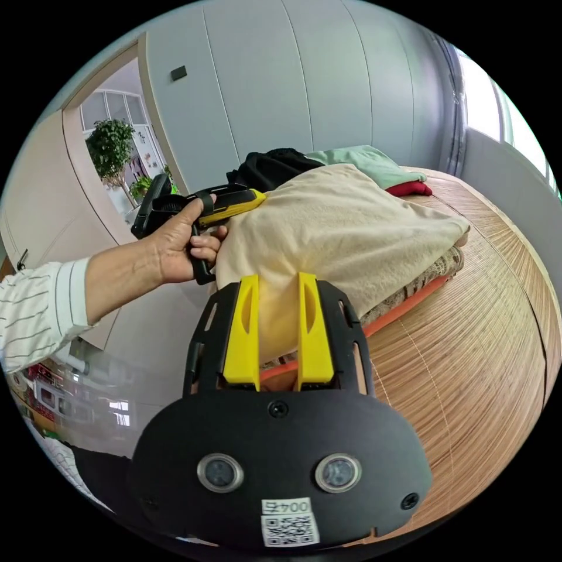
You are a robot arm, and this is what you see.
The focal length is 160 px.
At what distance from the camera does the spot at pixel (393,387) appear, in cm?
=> Looks like 13.5 cm.
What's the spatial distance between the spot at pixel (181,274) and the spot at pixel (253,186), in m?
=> Straight line: 0.294 m.
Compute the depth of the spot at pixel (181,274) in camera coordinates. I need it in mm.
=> Estimated at 176 mm.
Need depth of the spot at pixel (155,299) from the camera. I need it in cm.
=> Around 115.2 cm.
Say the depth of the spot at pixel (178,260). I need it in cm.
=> The depth is 17.1 cm.
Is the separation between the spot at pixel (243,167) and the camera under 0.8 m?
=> Yes.
